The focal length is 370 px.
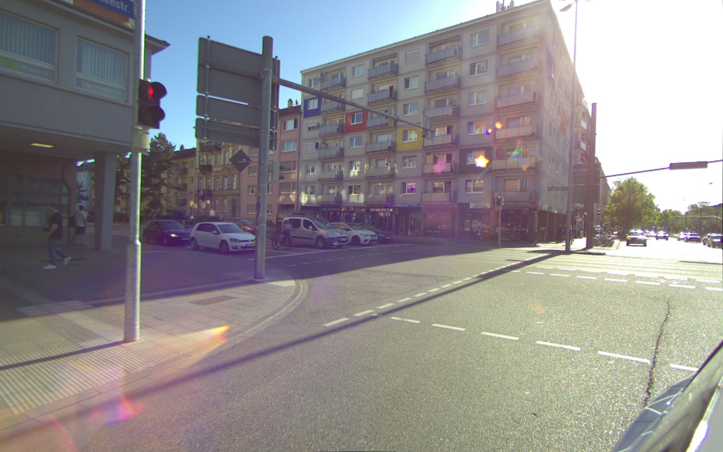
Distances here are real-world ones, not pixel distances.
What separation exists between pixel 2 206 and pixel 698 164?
41.4 metres

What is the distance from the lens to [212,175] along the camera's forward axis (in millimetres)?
63915

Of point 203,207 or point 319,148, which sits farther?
point 203,207

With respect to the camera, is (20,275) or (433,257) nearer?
(20,275)

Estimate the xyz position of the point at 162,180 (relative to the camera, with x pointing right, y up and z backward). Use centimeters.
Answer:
(-3372, 679, -6480)

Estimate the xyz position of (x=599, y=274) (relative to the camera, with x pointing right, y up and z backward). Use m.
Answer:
(7.09, -1.49, -10.90)

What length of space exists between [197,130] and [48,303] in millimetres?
4753

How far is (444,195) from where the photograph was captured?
123 ft

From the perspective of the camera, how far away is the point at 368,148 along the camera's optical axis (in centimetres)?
4341

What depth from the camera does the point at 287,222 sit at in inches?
801

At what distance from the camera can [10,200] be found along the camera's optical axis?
54.5ft

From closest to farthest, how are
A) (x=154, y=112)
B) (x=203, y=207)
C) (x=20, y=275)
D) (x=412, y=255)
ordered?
(x=154, y=112), (x=20, y=275), (x=412, y=255), (x=203, y=207)

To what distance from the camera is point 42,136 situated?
13.1 meters

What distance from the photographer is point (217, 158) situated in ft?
208

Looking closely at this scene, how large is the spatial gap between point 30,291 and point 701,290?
14677 millimetres

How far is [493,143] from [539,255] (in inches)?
825

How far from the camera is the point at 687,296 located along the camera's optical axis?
777cm

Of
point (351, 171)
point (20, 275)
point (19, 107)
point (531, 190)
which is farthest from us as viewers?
point (351, 171)

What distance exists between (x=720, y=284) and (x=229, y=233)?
57.0 ft

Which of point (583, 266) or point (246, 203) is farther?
point (246, 203)

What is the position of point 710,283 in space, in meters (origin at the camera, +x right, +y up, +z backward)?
(8.98, -1.52, -9.47)

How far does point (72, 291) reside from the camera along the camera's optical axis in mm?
7802

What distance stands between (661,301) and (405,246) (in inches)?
562
